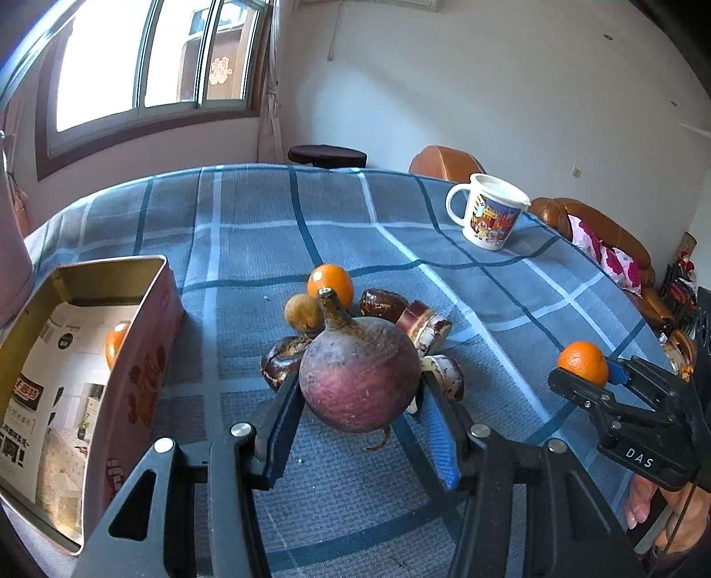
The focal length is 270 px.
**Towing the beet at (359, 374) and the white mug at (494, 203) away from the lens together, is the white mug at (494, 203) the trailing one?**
no

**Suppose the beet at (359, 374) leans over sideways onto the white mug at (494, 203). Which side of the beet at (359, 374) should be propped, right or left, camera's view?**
right

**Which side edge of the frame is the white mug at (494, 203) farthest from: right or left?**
left

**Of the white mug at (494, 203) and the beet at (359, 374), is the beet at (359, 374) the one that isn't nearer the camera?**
no

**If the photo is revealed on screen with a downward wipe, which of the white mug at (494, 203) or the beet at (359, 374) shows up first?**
the white mug

